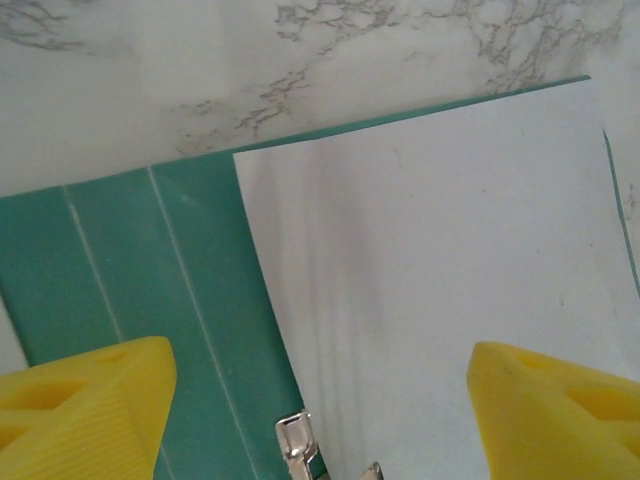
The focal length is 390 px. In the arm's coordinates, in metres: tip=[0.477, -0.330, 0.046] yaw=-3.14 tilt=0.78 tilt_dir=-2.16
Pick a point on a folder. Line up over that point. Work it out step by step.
Folder: pixel (110, 270)
Spot straight below the gripper: (280, 344)
Offset right in the picture ~ -0.047 m
Offset up in the picture ~ 0.021 m
Picture right, in the arm's axes = (cos(yaw), sin(yaw)) = (cos(-3.14), sin(-3.14)) = (-1.000, -0.002)
Picture up, in the arm's axes = (-sin(yaw), cos(yaw)) = (0.002, -1.000)
Move = offset right * picture right + offset up * picture up = -0.047 * (-1.000, -0.002) + 0.021 * (0.002, -1.000) = (0.047, -0.021) m
New position = tip + move = (0.477, -0.330) + (0.047, -0.021) = (0.524, -0.351) m
Distance to move = sqrt(0.047**2 + (-0.021)**2) = 0.051 m
Lined up before moving (within 0.02 m)? 0.051 >= 0.02, so no
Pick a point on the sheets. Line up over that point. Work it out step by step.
Sheets: pixel (430, 270)
Spot straight below the gripper: (280, 344)
Offset right in the picture ~ 0.060 m
Offset up in the picture ~ 0.024 m
Picture right, in the arm's axes = (cos(yaw), sin(yaw)) = (cos(-3.14), sin(-3.14)) = (-1.000, -0.002)
Picture up, in the arm's axes = (-sin(yaw), cos(yaw)) = (0.002, -1.000)
Move = offset right * picture right + offset up * picture up = 0.060 * (-1.000, -0.002) + 0.024 * (0.002, -1.000) = (-0.060, -0.024) m
New position = tip + move = (0.477, -0.330) + (-0.060, -0.024) = (0.417, -0.354) m
Distance to move = sqrt((-0.060)**2 + (-0.024)**2) = 0.065 m
Lined up before moving (within 0.02 m)? 0.065 >= 0.02, so no
